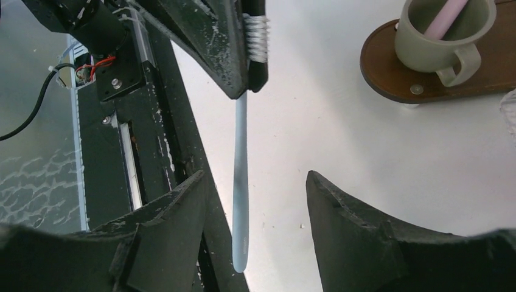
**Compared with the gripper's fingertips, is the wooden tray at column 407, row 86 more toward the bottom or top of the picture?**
Top.

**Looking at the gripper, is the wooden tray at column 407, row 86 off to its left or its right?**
Right.

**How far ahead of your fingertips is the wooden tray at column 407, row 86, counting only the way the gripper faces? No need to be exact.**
Approximately 12 centimeters.

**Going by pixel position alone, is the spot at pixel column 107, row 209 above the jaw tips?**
No.

